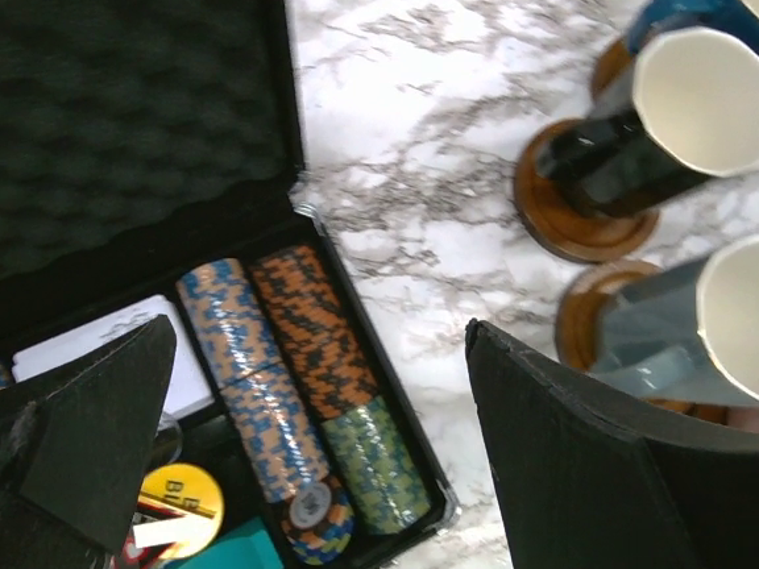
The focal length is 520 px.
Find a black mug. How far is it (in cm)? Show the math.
Position in the image: (672, 127)
Endpoints: (614, 81), (710, 178)
Apparent size = √((710 − 614)² + (178 − 81)²) = 136 px
Actual size ≈ 7.1 cm
Distance = focal length × actual size ÷ apparent size = 520 × 7.1 ÷ 136 = 27.1 cm
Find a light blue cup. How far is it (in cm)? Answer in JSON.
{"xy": [722, 1], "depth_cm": 28.6}
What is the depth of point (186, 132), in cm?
25.6
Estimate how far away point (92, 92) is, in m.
0.213
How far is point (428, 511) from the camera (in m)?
0.284
